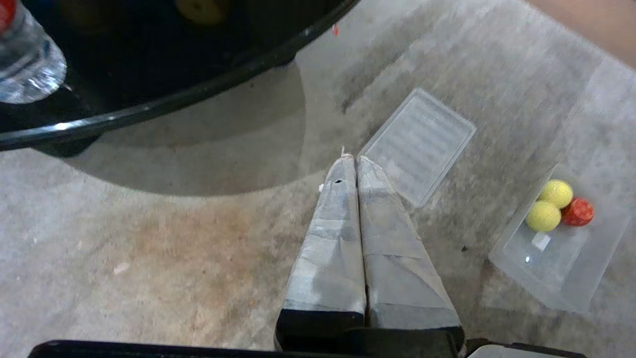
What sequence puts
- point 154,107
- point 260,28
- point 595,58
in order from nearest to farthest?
point 154,107, point 260,28, point 595,58

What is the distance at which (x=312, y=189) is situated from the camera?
2.428ft

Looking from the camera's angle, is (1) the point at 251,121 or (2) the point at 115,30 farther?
(1) the point at 251,121

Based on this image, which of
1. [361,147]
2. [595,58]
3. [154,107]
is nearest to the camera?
[154,107]

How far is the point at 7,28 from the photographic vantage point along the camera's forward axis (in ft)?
0.761

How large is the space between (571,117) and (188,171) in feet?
3.192

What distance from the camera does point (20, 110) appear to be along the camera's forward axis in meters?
0.268

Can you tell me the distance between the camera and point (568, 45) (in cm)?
98.8

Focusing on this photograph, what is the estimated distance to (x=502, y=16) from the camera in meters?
1.009

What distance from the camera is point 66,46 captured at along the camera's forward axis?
11.64 inches

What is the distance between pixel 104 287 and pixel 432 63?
91.5cm

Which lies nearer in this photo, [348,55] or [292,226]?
[292,226]

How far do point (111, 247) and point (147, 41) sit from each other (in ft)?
1.635

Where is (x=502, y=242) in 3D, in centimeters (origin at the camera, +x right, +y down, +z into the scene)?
(40.4, 14.0, 73.2)

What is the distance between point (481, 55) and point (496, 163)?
33.3 centimetres

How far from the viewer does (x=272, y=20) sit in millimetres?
329

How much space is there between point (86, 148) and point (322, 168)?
50.8 cm

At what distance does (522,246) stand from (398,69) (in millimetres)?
523

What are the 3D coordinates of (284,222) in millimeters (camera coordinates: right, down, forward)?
(-71, 91, 706)

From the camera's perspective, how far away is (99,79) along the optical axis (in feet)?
0.934

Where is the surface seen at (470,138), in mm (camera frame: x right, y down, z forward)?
(375, -100, 826)

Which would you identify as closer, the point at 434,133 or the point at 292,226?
the point at 292,226

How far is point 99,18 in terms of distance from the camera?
312 mm
